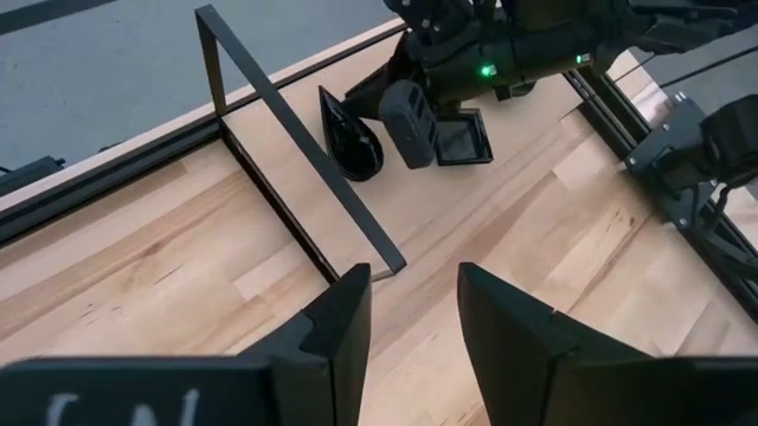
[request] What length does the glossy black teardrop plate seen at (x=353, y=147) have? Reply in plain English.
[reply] I'd guess 8.6 centimeters.
